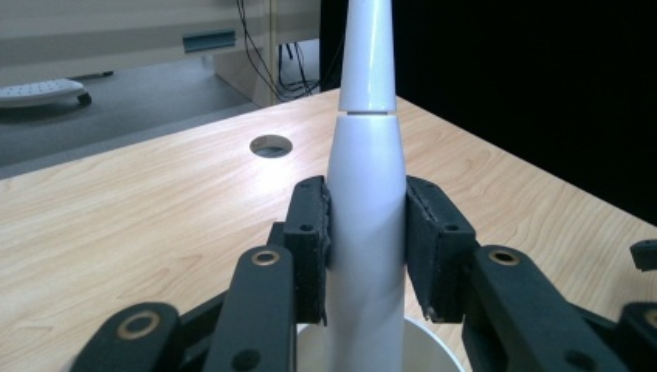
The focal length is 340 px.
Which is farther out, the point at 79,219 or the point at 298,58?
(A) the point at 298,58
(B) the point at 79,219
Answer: A
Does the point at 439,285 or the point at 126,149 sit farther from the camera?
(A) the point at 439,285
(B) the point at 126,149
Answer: B
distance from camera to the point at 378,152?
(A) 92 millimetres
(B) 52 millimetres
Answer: A
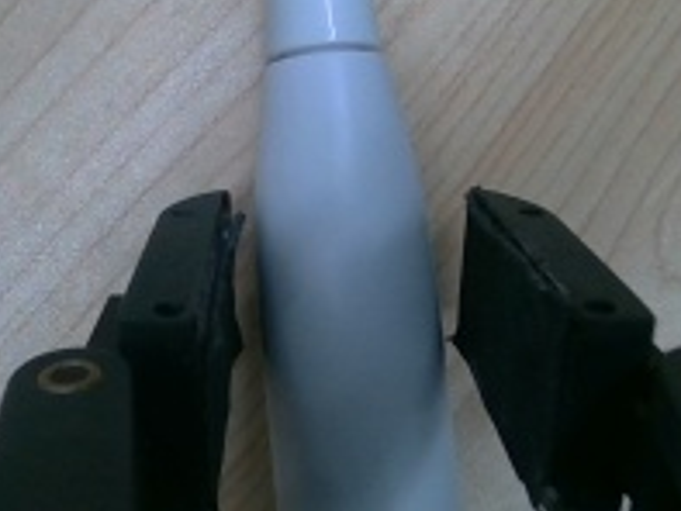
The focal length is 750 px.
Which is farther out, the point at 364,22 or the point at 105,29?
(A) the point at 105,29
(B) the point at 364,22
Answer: A
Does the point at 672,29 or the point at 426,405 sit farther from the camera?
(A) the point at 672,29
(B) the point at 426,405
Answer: A
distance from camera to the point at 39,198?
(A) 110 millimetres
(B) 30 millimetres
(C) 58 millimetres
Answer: A
